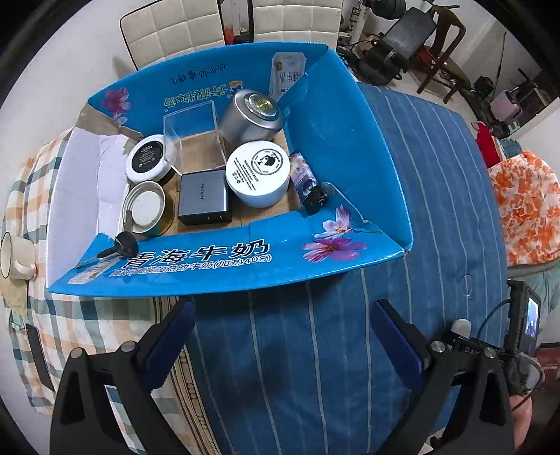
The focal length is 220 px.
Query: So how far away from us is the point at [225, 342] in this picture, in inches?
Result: Approx. 9 inches.
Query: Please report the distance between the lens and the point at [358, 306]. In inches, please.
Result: Approx. 9 inches.
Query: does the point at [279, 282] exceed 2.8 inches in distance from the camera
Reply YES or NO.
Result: YES.
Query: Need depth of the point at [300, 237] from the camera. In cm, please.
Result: Approx. 19 centimeters.
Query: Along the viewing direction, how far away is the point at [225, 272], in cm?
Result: Approx. 14 centimeters.
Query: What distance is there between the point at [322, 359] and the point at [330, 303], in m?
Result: Approx. 0.07 meters.
